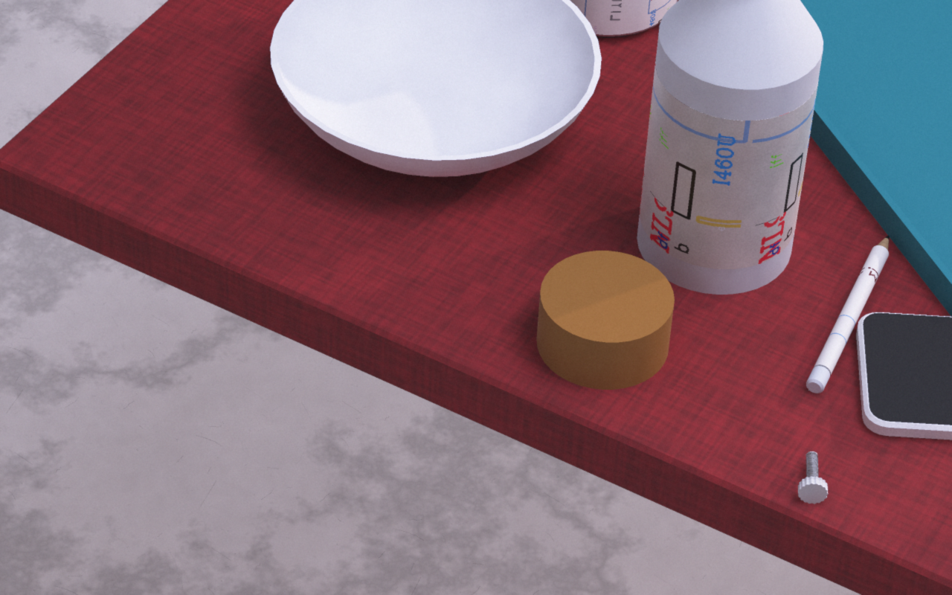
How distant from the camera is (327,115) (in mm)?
1314

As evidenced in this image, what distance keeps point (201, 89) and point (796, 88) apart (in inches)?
11.99

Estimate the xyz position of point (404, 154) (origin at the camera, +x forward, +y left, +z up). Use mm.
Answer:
(1255, 31, 63)

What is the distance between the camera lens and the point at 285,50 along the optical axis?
131.6 cm

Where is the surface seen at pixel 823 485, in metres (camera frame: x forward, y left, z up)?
(1.156, -0.140, -0.076)

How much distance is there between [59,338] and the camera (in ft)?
6.955

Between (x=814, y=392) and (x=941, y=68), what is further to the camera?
(x=941, y=68)

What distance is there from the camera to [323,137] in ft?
4.191

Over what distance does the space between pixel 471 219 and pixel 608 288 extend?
0.097 m

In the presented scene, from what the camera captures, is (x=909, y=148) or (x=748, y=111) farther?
(x=909, y=148)

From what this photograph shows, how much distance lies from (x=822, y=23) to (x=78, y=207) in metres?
0.374

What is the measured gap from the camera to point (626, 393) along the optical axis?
1.205 meters

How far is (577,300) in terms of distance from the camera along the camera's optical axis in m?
1.205

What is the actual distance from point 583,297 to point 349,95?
19.0cm

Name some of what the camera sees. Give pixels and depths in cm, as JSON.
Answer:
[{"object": "bolt", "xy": [812, 482], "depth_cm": 115.5}, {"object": "pen", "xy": [848, 317], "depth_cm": 123.3}]

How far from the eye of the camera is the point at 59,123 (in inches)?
51.90

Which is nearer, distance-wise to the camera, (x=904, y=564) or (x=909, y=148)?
(x=904, y=564)

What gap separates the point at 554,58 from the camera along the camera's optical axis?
4.394ft
